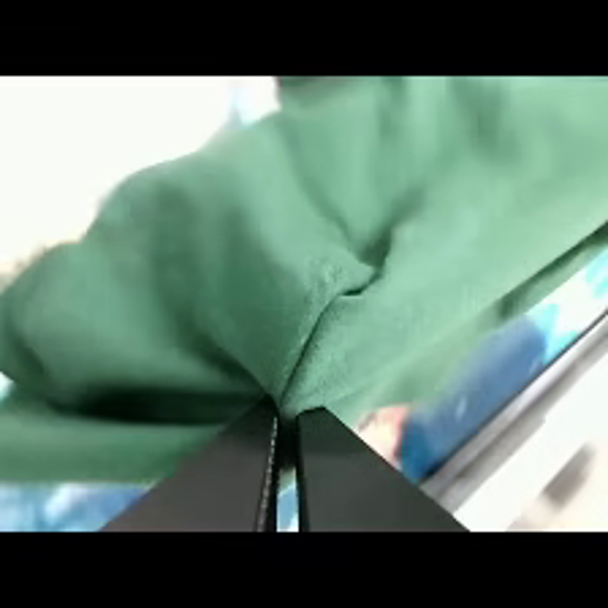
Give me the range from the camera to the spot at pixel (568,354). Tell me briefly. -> Roughly 0.568 m.
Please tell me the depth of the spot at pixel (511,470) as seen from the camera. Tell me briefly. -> It's 0.518 m away.
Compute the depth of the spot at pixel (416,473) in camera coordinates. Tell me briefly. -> Roughly 0.472 m.
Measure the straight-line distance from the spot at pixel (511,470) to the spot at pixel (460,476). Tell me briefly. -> ~0.051 m
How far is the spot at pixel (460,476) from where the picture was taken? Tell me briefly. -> About 0.496 m.
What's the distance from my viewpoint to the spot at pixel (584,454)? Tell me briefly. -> 0.566 m.
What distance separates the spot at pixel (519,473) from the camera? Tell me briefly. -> Roughly 0.521 m from the viewpoint.
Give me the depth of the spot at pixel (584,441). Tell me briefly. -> The camera is 0.567 m from the spot at pixel (584,441).
